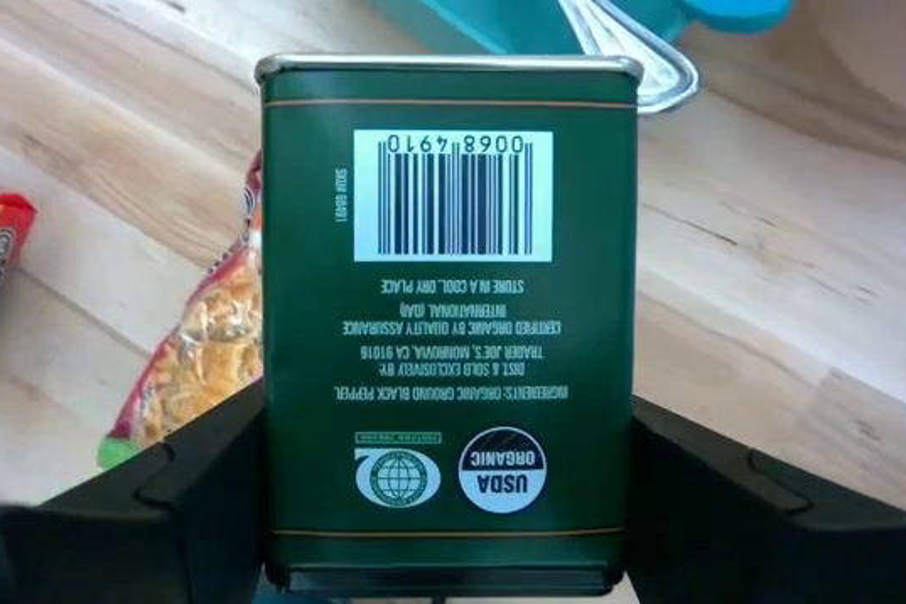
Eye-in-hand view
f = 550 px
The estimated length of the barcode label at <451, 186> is 2.9 cm.
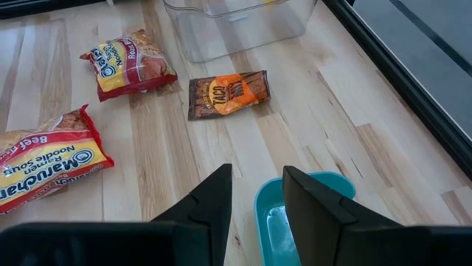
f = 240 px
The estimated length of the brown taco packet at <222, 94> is 12.1 cm.
